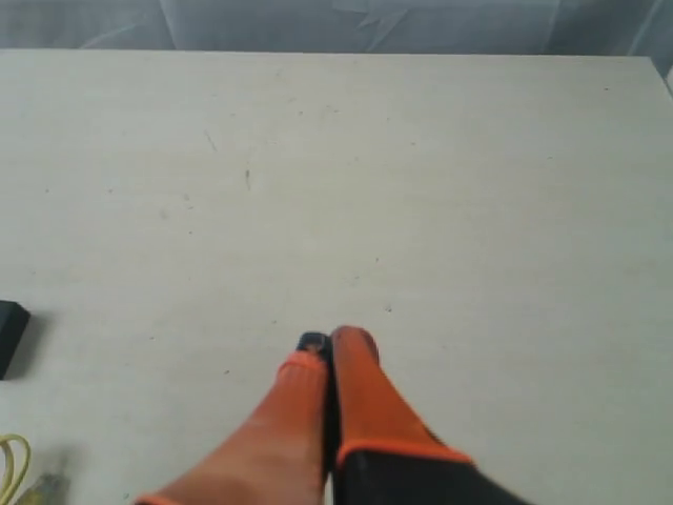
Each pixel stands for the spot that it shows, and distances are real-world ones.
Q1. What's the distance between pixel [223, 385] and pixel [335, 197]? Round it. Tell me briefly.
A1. Straight-line distance, pixel [223, 385] to pixel [335, 197]: 19 cm.

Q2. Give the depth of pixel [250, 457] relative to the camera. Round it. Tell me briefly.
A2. Looking through the camera, pixel [250, 457] is about 7 cm away.

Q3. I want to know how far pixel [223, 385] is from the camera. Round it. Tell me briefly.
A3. The distance from the camera to pixel [223, 385] is 37 cm.

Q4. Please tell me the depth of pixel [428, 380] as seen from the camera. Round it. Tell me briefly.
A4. Pixel [428, 380] has a depth from the camera of 38 cm.

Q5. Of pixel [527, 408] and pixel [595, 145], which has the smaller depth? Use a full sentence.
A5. Between pixel [527, 408] and pixel [595, 145], the one more in the foreground is pixel [527, 408].

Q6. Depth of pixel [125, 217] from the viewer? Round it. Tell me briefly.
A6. In camera coordinates, pixel [125, 217] has a depth of 46 cm.

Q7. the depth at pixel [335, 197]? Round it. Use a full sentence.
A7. From where the picture was taken, pixel [335, 197] is about 47 cm away.

